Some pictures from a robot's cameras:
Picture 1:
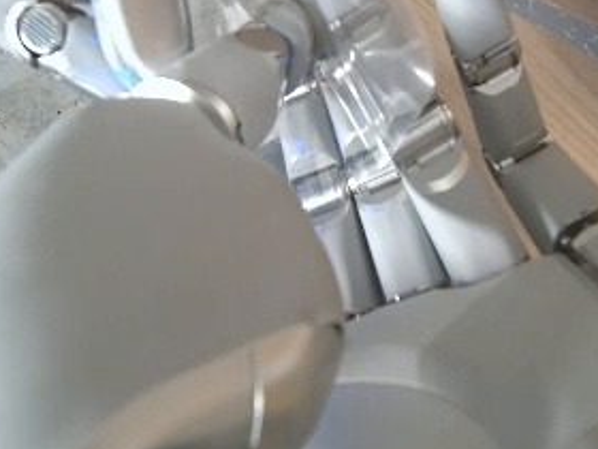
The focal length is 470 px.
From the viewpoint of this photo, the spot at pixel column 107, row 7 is 3.8 in away.
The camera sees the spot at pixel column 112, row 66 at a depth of 4.3 in.
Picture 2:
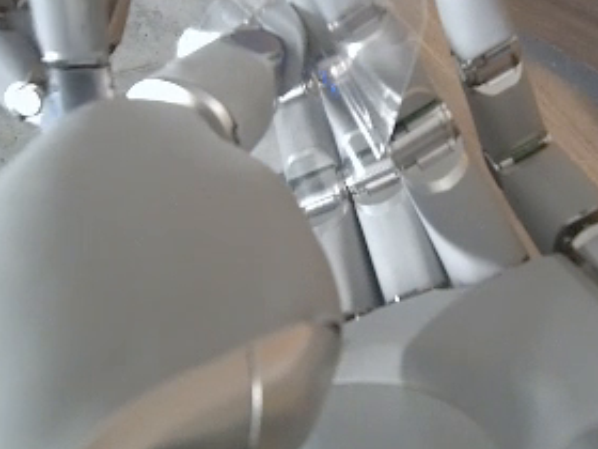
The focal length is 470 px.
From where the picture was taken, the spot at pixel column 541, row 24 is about 12.8 in away.
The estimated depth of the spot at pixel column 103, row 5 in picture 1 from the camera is 3.9 in.
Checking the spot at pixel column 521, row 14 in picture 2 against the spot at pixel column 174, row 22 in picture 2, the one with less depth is the spot at pixel column 521, row 14 in picture 2.
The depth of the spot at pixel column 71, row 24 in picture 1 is 4.3 in.
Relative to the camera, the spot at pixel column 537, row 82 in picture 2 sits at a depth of 13.8 in.
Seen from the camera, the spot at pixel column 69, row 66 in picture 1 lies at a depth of 4.4 in.
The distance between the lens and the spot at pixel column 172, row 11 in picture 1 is 3.9 in.
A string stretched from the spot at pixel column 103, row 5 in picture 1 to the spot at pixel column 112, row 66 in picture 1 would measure 0.5 in.
